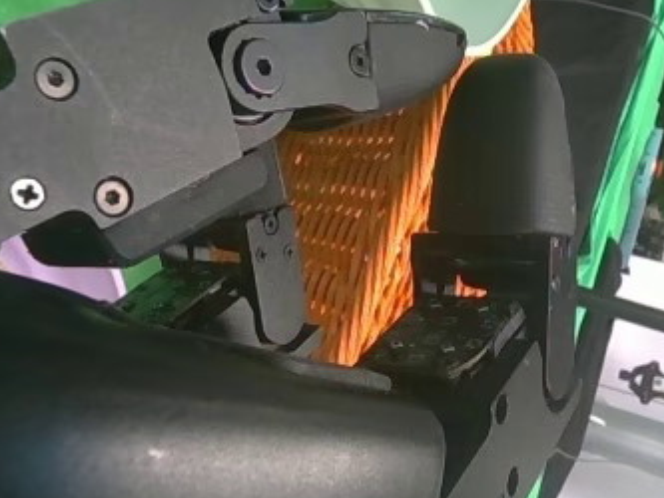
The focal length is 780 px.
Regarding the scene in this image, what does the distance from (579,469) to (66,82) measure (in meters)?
1.692

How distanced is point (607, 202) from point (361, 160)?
785 mm

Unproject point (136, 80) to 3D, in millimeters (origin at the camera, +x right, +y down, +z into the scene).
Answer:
(-25, -22, 107)

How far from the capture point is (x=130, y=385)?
0.250 feet

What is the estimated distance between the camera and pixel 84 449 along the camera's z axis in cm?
7.1

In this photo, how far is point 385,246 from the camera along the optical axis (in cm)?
26.7

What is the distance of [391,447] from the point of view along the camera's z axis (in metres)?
0.098

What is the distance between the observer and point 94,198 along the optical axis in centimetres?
10.4

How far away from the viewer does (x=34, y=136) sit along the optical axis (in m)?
0.097

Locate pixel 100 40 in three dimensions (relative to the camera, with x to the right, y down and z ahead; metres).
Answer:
(-0.029, -0.026, 0.103)

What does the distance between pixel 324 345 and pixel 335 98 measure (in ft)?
0.461

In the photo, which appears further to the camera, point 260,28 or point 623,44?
point 623,44

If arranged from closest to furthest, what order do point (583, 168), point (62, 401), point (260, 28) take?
point (62, 401) < point (260, 28) < point (583, 168)

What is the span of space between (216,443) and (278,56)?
0.214 ft

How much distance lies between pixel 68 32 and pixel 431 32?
80mm

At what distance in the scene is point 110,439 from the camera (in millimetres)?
73

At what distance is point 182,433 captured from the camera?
0.077 metres

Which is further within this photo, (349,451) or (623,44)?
(623,44)

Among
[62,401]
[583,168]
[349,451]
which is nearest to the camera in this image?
[62,401]

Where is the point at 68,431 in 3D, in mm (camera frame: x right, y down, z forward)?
(-22, 16, 71)

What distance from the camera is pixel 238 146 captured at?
11.9 centimetres

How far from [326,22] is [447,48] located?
0.041 metres
